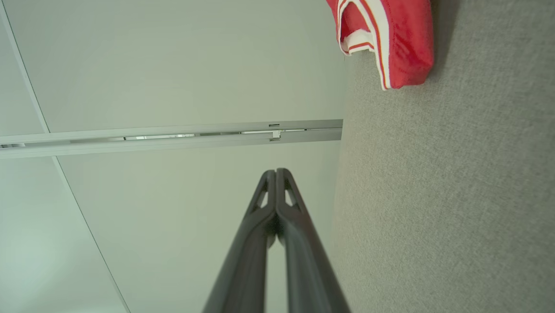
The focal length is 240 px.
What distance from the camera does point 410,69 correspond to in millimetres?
169

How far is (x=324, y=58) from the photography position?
451 millimetres

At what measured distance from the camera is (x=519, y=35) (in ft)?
0.37

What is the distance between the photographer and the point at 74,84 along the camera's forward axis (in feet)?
1.37

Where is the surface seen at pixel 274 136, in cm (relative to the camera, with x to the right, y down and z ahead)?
(-0.7, -4.2, 49.6)

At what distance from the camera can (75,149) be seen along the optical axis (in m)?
0.46

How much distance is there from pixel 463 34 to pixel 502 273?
0.470 ft

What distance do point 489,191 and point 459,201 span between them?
0.91 inches

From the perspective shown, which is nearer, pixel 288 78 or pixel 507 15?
pixel 507 15

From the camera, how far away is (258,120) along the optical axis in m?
0.48

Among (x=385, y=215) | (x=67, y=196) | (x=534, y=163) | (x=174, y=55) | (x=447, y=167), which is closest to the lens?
(x=534, y=163)

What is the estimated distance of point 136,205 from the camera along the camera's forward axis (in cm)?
53.5

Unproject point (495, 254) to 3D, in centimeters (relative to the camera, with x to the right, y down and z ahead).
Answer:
(12.8, 5.7, 13.9)

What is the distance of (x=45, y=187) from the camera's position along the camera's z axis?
499mm

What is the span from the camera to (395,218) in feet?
0.77

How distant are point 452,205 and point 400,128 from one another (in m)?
0.07

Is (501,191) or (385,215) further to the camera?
(385,215)

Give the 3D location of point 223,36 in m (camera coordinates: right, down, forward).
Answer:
(-0.095, -0.212, 0.414)

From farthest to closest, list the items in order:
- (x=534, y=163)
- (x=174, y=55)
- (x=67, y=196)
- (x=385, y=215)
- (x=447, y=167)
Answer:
(x=67, y=196) > (x=174, y=55) > (x=385, y=215) > (x=447, y=167) > (x=534, y=163)

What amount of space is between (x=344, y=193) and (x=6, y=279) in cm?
96.6

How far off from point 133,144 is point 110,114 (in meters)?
0.07

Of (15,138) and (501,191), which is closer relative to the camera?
(501,191)

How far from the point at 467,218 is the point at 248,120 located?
38.8 cm
